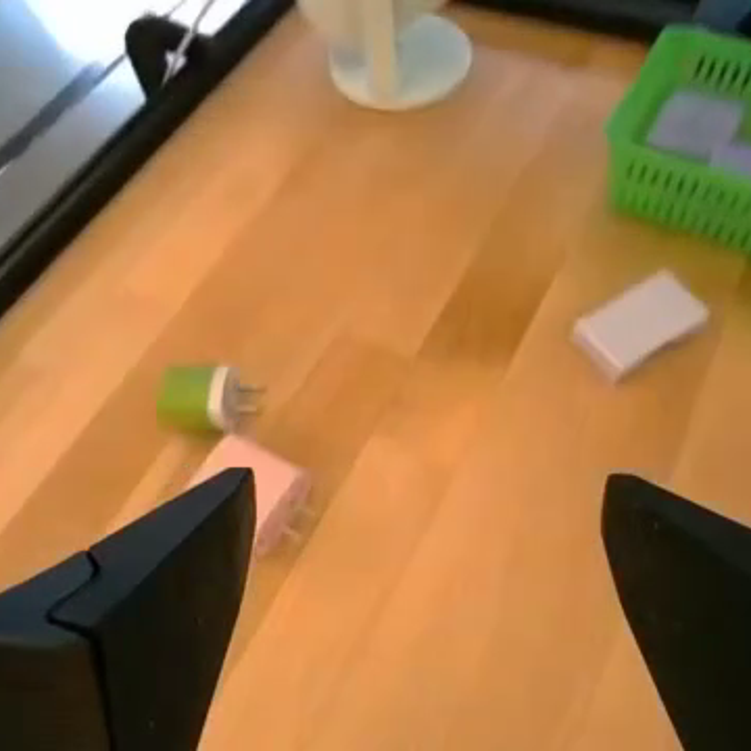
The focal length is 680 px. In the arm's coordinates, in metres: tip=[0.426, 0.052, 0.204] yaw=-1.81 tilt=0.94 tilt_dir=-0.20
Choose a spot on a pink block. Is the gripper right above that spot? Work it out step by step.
Pink block: at (280, 478)
Where the gripper would land: (418, 702)
Gap right in the image ≈ -0.060 m
Gap up in the image ≈ 0.091 m
Image right, in the arm's axes = (cos(yaw), sin(yaw)) = (cos(-1.81), sin(-1.81)) = (-0.237, -0.972)
Image up, in the arm's axes = (-sin(yaw), cos(yaw)) = (0.972, -0.237)
Move = gap right × image right + gap up × image up = -0.060 × (-0.237, -0.972) + 0.091 × (0.972, -0.237) = (0.103, 0.037) m
Target = tip + move = (0.426, 0.052) + (0.103, 0.037) = (0.529, 0.089) m
Length of the move = √(0.103² + 0.037²) = 0.109 m
Lined up (within 0.02 m)? 0.109 ≥ 0.02, so no
